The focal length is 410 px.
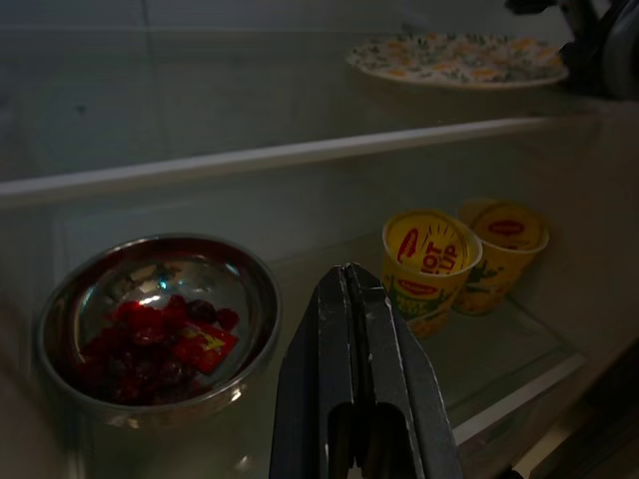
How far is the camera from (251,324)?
1.067 feet

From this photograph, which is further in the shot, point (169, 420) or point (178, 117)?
point (178, 117)

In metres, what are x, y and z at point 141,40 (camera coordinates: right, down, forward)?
(-0.171, -0.185, 0.379)

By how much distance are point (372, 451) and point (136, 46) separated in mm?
421

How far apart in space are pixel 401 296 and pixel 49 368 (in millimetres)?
254

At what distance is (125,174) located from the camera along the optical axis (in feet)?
0.580

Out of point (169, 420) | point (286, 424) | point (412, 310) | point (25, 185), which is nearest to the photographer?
point (286, 424)

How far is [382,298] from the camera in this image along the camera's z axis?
0.086 m

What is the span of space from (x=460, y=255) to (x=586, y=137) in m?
0.150

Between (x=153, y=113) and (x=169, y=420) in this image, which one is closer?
(x=169, y=420)

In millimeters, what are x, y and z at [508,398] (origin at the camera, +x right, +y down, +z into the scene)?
(166, 145, 357)

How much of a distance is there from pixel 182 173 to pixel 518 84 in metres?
0.234

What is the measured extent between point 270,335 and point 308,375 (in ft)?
0.751

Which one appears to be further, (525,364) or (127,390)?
(525,364)

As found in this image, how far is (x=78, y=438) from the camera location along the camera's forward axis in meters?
0.275

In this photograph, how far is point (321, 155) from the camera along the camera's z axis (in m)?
0.218

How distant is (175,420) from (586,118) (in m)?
0.383

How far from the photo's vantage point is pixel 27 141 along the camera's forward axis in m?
0.361

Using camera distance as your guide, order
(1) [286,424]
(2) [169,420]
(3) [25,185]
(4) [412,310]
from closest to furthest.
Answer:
(1) [286,424]
(3) [25,185]
(2) [169,420]
(4) [412,310]

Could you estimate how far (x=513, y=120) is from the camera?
28.4 centimetres

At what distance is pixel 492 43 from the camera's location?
385 mm

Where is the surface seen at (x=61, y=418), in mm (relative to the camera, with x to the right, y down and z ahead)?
(-177, 124, 271)

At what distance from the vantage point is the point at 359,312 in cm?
8.3
